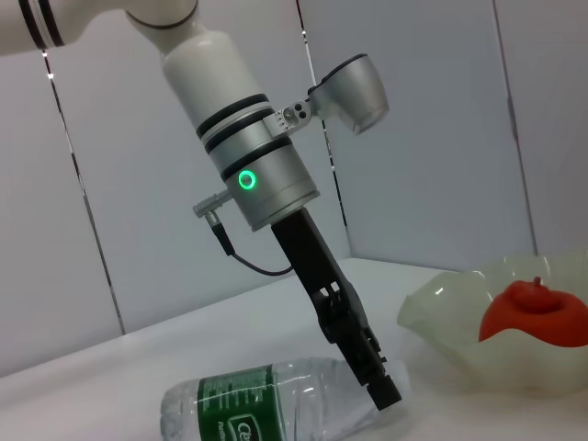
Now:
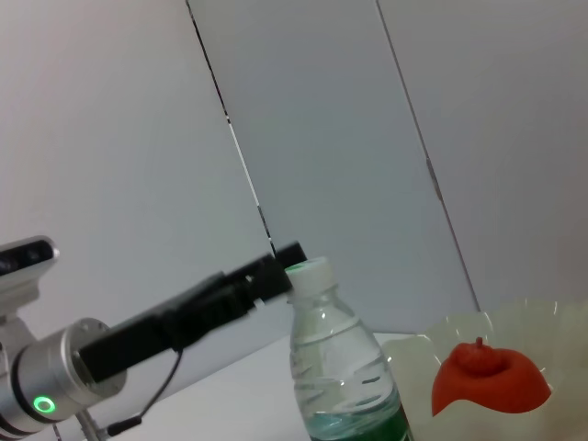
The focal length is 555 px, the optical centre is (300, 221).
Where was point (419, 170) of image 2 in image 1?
[498, 108]
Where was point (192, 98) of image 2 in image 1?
[272, 14]
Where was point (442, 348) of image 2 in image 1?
[495, 285]
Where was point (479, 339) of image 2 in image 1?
[537, 278]
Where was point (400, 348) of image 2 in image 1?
[453, 281]
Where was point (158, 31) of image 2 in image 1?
out of view
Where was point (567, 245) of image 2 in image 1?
out of view
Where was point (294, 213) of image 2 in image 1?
[360, 142]
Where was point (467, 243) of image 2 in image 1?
[536, 187]
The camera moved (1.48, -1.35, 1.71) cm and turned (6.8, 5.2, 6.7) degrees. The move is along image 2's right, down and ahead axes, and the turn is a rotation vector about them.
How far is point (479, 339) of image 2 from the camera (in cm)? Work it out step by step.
Same point in image 1: (537, 278)
Lens distortion: small
Without the rotation = (537, 278) rotated by (-6.8, -5.2, -6.7) degrees = (492, 318)
Parallax in y = 318 - 339 = -21 px
Pixels from centre = 318 - 221 = 97 px
Depth = (focal length · move down - pixels from centre · move ahead) / parallax = (555 · (-1.35) - 97 · 1.71) / (-21) = (-749.25 - 165.87) / (-21) = -915.12 / (-21) = 43.6 cm
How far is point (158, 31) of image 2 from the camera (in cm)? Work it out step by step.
Same point in image 1: out of view, so can't triangulate
Depth ≈ 91.1 cm
